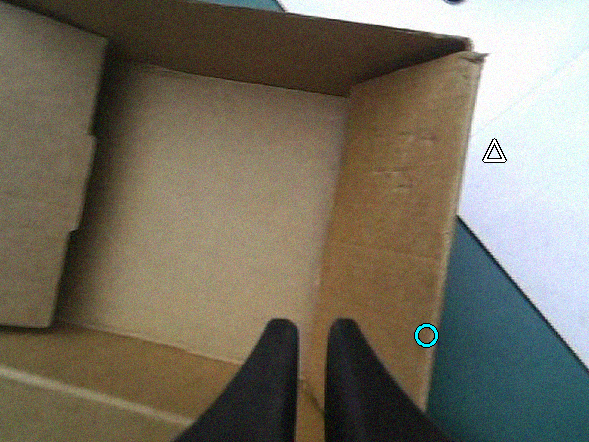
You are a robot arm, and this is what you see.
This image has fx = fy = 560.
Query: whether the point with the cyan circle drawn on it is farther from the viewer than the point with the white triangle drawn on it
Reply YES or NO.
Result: NO.
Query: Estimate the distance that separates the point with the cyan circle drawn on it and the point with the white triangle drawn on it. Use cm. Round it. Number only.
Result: 16
